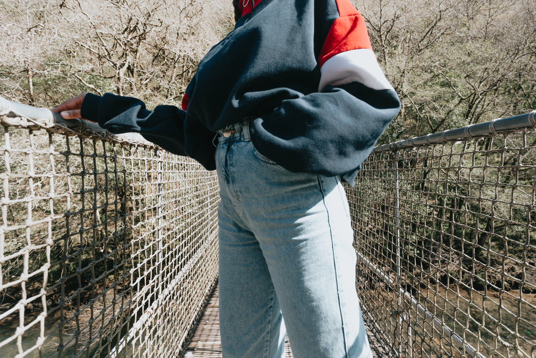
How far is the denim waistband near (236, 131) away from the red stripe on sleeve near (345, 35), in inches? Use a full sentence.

From the denim waistband near (236, 131) to the red stripe on sleeve near (345, 35) it is 14.7 inches.

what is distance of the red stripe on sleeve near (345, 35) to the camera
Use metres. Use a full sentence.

Along the camera's viewing axis, the red stripe on sleeve near (345, 35) is 0.925 metres out.

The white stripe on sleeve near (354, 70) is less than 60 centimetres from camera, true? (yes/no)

no

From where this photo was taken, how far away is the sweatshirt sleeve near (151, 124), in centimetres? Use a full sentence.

The z-distance from the camera to the sweatshirt sleeve near (151, 124) is 119.0 centimetres.

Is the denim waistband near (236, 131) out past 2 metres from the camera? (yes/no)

no

